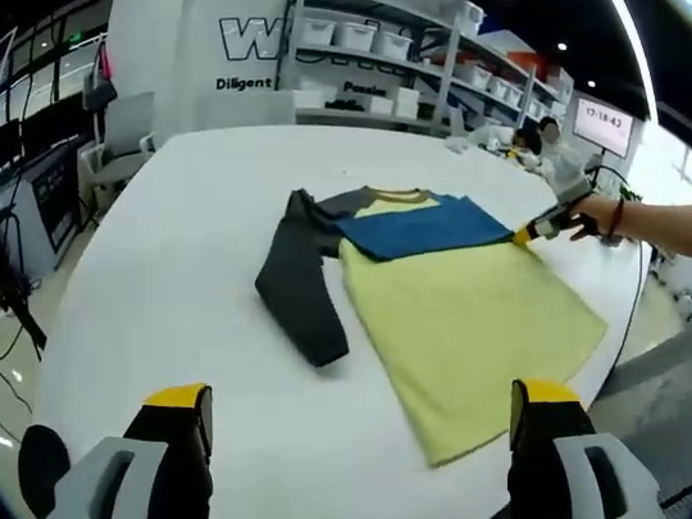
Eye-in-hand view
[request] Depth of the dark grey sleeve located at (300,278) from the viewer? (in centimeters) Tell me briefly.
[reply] Maybe 25.1 cm.
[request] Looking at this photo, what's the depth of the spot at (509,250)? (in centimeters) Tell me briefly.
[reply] Approximately 40.0 cm.
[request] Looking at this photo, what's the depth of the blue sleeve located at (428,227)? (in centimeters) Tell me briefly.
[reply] About 40.5 cm from the camera.
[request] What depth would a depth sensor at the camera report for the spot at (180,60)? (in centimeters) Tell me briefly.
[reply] It's 153.9 cm away.
